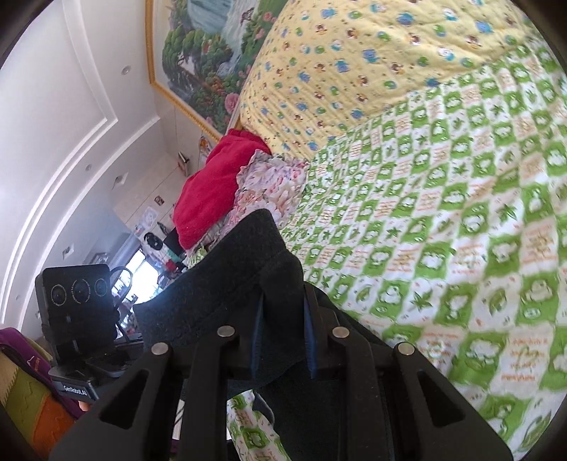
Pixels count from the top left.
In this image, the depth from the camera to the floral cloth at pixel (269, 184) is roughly 74 cm.
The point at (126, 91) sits 122 cm from the camera.
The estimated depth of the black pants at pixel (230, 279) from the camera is 12 cm.
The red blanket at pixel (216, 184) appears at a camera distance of 78 cm.
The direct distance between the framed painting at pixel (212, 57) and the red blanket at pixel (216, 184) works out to 79 cm.
